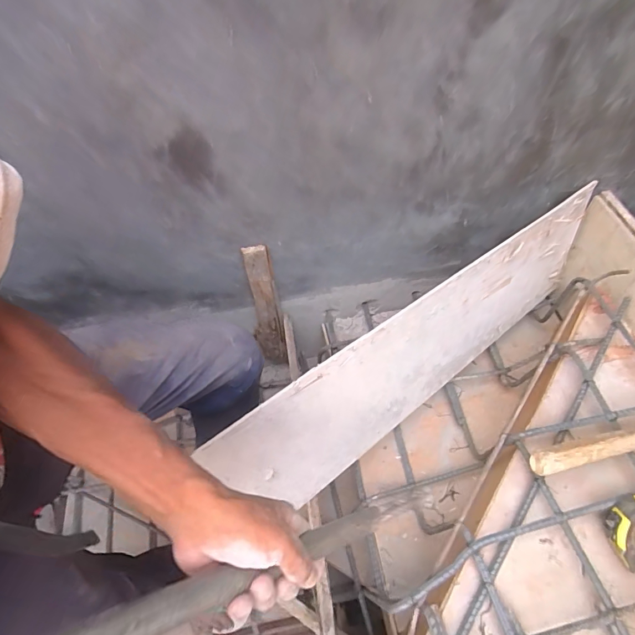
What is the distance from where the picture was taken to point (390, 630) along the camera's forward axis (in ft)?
2.364

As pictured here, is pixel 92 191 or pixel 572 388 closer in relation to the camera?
pixel 92 191

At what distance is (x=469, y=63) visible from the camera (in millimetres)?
554

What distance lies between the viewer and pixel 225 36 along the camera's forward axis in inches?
19.32

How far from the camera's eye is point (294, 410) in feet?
1.989

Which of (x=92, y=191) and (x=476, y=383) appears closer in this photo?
(x=92, y=191)

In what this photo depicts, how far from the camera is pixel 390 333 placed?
25.39 inches

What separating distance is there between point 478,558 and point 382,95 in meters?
0.680

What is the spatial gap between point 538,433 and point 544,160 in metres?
0.478

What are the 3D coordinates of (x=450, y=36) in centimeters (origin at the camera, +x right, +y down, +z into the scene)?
(17.5, -36.8, 52.2)

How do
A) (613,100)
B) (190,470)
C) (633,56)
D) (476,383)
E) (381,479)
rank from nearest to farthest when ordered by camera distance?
(190,470) → (633,56) → (613,100) → (381,479) → (476,383)

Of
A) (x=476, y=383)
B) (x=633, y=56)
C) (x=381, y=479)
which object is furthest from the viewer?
(x=476, y=383)

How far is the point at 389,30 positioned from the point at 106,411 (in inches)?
21.20

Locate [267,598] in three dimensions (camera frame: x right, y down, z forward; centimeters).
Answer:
(-4.0, 22.8, 32.4)

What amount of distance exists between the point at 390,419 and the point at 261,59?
63.4 cm

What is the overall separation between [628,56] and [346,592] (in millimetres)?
1244

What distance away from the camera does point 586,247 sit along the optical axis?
0.873 meters

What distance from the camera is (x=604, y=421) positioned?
65.6 centimetres

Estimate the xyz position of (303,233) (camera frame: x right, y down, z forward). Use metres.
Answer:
(-0.026, -0.161, 0.764)

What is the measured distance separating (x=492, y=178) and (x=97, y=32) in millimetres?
648

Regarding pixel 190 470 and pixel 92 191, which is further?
pixel 92 191

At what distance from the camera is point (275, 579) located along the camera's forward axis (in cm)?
33.8

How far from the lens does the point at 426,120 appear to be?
0.625 metres
